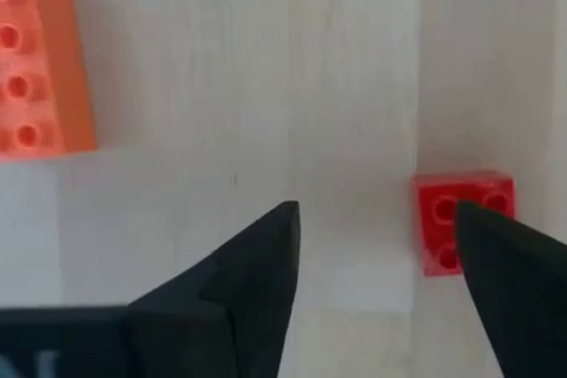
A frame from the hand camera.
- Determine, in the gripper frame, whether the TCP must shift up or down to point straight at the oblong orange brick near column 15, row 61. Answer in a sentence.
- In the gripper frame, the vertical direction toward the oblong orange brick near column 15, row 61 is up.
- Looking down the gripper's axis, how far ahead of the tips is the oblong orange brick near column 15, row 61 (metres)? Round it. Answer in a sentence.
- The axial distance from the jaws to the oblong orange brick near column 15, row 61 is 0.04 m.
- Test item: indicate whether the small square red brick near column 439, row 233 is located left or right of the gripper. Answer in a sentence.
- To line up with the small square red brick near column 439, row 233, the gripper must shift right.
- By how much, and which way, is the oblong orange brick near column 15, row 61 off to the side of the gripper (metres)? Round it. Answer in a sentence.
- Measured sideways from the fingers, the position of the oblong orange brick near column 15, row 61 is 0.12 m left.
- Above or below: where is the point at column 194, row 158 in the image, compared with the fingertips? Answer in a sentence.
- In the image, the point at column 194, row 158 is above the fingertips.
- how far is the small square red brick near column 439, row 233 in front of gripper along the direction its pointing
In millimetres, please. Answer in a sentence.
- The remaining forward travel before the fingers are even with the small square red brick near column 439, row 233 is 15 mm.
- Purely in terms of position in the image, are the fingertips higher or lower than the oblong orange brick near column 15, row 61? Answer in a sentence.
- In the image, the fingertips appear lower than the oblong orange brick near column 15, row 61.
